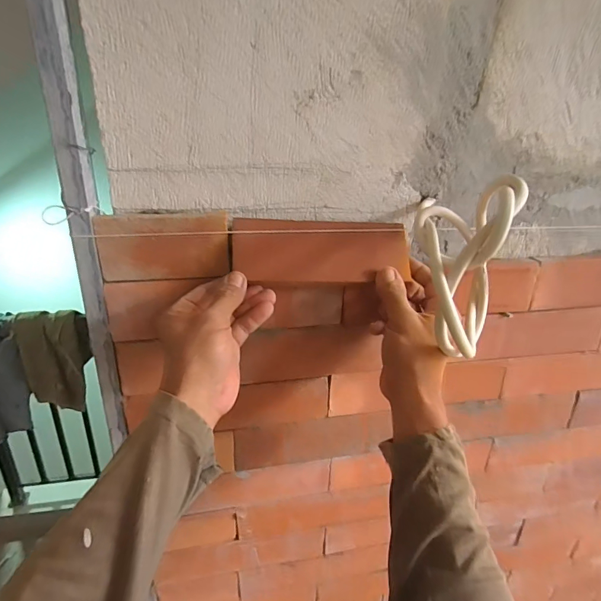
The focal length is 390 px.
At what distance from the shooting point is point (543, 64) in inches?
14.94

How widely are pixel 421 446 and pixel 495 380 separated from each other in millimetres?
235

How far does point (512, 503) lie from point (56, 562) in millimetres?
625

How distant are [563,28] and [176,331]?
0.449 meters

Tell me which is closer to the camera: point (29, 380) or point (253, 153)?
point (253, 153)

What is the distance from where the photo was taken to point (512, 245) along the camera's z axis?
1.497 feet

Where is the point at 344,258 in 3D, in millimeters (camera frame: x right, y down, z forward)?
(42, -41, 379)

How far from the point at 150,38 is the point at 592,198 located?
1.599ft

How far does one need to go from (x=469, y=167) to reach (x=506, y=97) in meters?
0.071

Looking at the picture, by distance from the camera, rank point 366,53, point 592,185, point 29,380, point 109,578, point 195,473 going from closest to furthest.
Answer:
point 109,578 → point 195,473 → point 366,53 → point 592,185 → point 29,380

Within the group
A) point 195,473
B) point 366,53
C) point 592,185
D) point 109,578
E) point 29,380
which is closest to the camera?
point 109,578

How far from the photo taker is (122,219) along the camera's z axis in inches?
13.60

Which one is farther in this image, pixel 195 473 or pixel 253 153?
pixel 253 153

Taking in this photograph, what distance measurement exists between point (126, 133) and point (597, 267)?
54.5 centimetres

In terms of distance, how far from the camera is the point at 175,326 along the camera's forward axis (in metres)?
0.309

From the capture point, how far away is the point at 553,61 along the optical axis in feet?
1.245

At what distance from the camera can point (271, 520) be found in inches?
20.76

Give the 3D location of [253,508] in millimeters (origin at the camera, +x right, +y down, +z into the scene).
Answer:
(-62, 273, 514)

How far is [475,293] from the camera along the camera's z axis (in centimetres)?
40.1

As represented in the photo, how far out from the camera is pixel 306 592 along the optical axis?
1.973ft

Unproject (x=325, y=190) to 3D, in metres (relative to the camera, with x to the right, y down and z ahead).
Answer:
(0.024, -0.109, 0.390)

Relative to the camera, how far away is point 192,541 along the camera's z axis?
516mm
